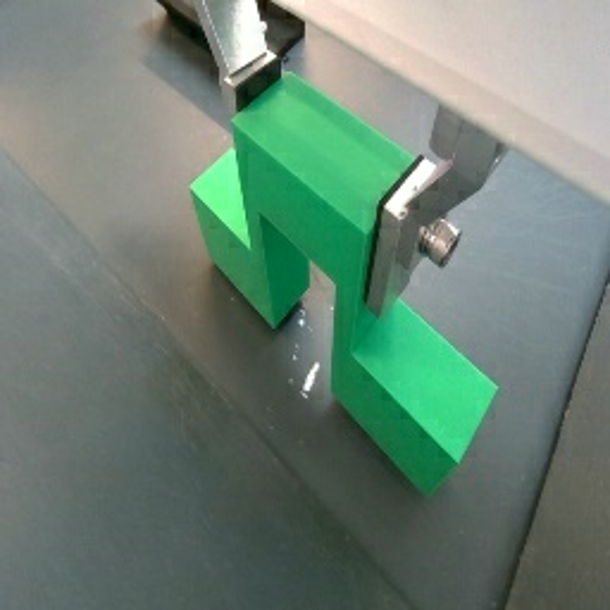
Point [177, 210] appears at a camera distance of 0.256 m.
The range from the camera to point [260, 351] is 0.215 m.
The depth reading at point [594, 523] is 0.159 m.
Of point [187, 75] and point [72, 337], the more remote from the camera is point [187, 75].
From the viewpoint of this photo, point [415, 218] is 0.106 m away.
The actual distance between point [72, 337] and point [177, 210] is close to 0.105 m.
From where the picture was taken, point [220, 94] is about 0.303 m away.
